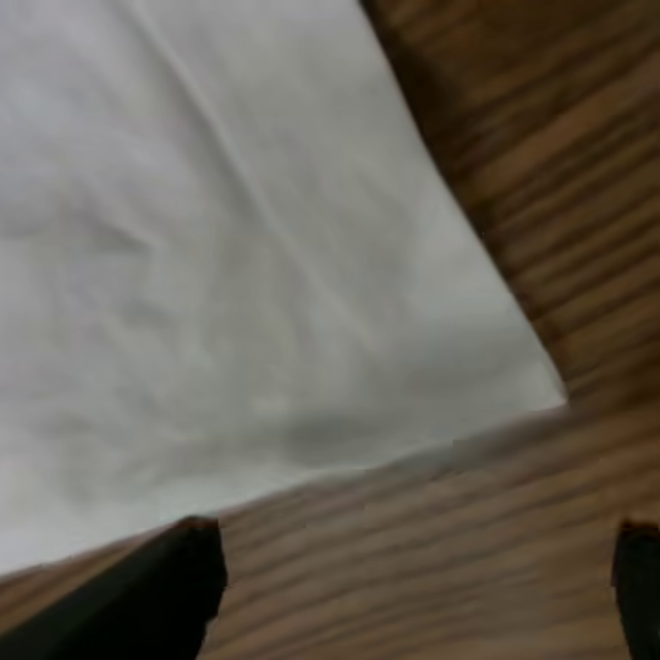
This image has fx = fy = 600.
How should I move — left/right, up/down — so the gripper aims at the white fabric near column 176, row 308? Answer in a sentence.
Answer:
4.1 cm left and 3.2 cm up should do it.
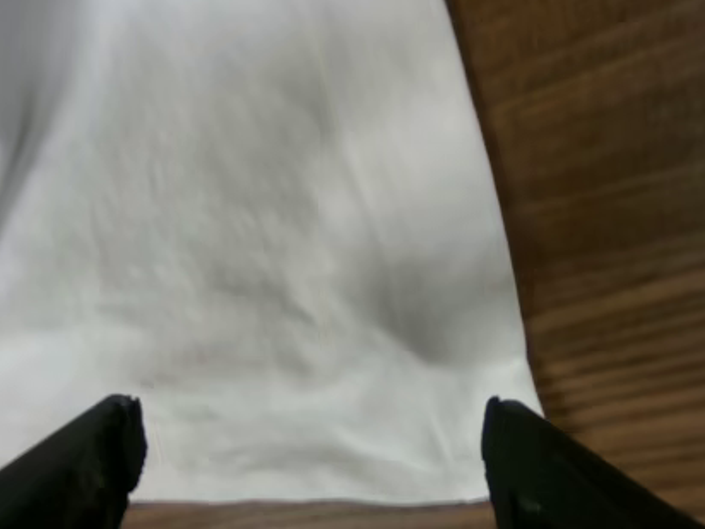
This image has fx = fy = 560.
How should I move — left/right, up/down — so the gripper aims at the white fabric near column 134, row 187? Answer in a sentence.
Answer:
4.4 cm left and 2.2 cm up should do it.
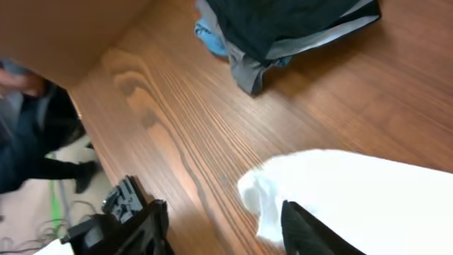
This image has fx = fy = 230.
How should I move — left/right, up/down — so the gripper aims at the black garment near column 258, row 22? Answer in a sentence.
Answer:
5.2 cm right and 7.1 cm up should do it.
